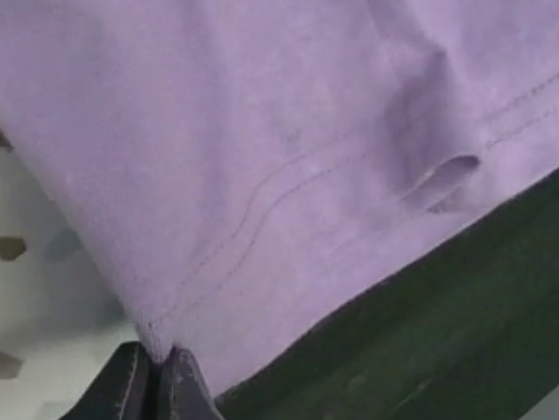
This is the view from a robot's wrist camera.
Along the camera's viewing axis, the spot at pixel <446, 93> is 18.9 centimetres out.
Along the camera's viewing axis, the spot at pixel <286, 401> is 22.6 centimetres out.
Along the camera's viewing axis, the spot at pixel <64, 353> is 17.9 centimetres out.
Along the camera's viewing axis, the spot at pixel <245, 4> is 17.2 centimetres out.
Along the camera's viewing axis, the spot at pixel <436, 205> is 19.7 centimetres out.
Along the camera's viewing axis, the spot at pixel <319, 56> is 18.4 centimetres out.
